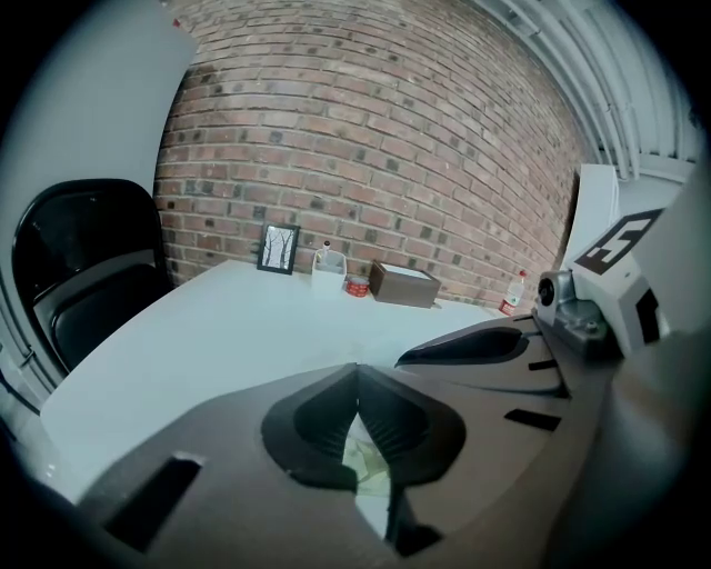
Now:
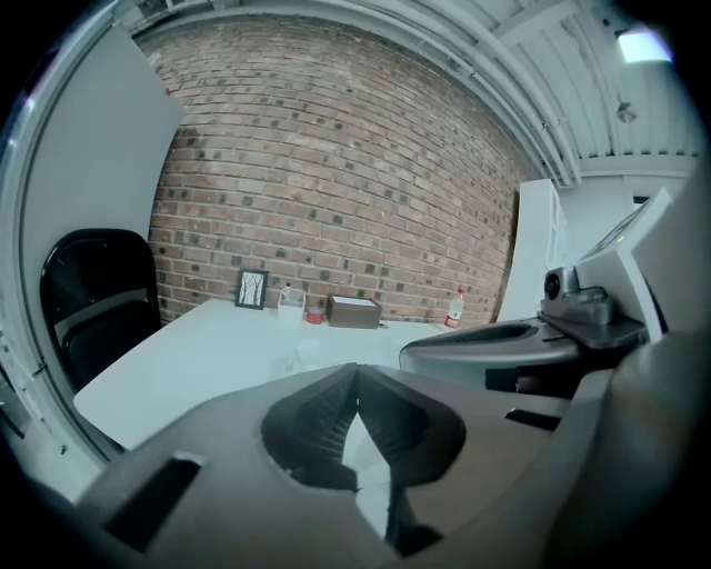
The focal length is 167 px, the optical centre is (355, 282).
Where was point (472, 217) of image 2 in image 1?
[536, 190]
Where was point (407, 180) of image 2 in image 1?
[474, 131]
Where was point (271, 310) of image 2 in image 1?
[302, 276]
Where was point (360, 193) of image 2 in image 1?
[421, 136]
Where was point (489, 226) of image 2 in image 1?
[550, 204]
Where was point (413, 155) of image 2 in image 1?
[481, 104]
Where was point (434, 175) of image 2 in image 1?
[503, 132]
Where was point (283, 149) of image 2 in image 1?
[324, 77]
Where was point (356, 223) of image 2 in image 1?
[414, 173]
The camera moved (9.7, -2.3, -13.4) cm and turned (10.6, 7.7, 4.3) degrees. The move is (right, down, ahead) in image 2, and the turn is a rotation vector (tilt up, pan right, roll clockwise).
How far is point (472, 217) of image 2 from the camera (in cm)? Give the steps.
Same point in image 1: (536, 190)
Lens distortion: too large to triangulate
Depth ≈ 87.8 cm
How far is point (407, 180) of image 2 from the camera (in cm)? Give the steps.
Same point in image 1: (474, 131)
Lens distortion: too large to triangulate
Depth ≈ 71.0 cm
